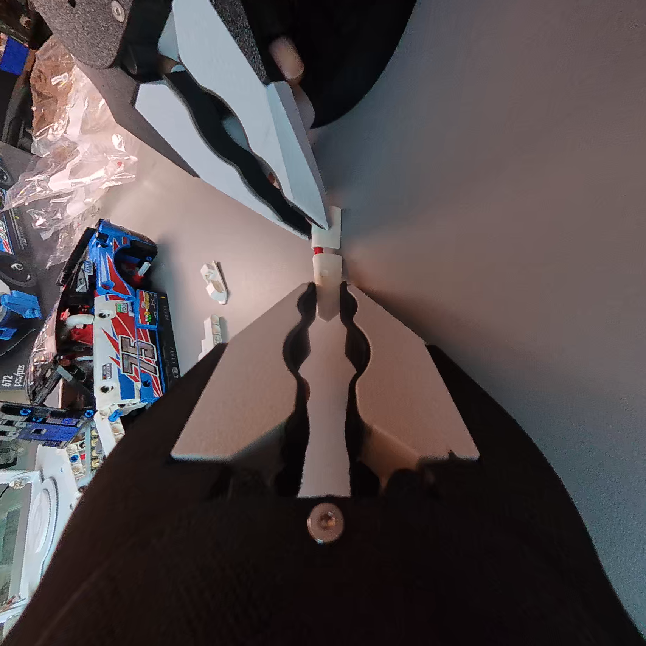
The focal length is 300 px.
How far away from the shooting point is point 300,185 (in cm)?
14.0

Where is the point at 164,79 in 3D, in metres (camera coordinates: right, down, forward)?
(-0.069, -0.106, 0.132)

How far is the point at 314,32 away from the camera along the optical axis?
17.3 cm

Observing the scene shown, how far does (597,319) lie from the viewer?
9.4 cm

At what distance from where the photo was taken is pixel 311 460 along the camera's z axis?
0.15 metres

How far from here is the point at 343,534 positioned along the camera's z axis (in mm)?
50

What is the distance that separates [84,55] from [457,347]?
202 mm

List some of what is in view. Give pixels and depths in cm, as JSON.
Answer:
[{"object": "small white lego connector", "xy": [326, 272], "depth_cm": 15.3}]

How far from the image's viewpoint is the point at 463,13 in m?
0.14

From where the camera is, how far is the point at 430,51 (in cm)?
14.6

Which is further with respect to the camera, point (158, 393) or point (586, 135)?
point (158, 393)

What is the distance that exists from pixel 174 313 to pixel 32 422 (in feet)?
0.38

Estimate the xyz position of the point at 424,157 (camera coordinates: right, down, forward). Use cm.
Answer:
(4.8, -7.7, 14.0)

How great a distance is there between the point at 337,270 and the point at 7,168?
2.078 feet

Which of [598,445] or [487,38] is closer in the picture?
[598,445]

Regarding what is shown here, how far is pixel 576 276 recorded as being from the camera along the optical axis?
0.10 metres

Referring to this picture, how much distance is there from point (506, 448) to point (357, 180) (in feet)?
0.47

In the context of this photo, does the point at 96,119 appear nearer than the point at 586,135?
No
